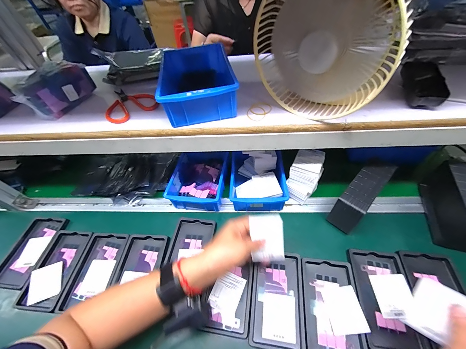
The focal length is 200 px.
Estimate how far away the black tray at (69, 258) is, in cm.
44.1
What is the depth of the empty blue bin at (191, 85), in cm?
39.0
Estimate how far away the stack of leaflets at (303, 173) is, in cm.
48.3
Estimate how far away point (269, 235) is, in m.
0.35
